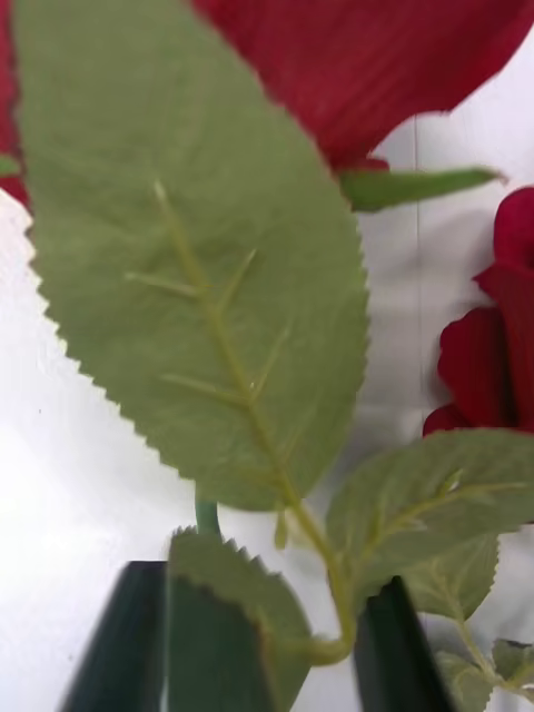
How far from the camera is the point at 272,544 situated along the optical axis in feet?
0.405

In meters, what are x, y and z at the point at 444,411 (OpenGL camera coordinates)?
(0.052, -0.016, -0.125)

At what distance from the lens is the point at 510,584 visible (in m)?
0.140

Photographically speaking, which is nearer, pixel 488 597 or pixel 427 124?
pixel 427 124

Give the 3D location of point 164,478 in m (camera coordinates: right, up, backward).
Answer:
(-0.028, -0.034, -0.120)

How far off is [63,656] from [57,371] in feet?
0.275

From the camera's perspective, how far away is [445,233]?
0.119 m

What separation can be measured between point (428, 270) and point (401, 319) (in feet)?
0.051

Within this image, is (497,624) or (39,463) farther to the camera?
(497,624)

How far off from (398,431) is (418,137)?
0.081m

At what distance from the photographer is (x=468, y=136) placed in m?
0.116

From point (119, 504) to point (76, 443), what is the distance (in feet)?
0.068

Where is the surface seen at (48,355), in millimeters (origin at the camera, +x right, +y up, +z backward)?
(-55, 0, -111)

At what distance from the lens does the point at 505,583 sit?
0.457 ft

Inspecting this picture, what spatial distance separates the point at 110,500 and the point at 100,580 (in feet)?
0.080

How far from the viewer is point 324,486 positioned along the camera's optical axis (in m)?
0.126

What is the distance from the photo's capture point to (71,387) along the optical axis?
11.3cm

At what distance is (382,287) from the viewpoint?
0.392 ft

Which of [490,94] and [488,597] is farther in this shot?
[488,597]

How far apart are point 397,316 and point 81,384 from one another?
8.7cm

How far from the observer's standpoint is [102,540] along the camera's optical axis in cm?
12.0
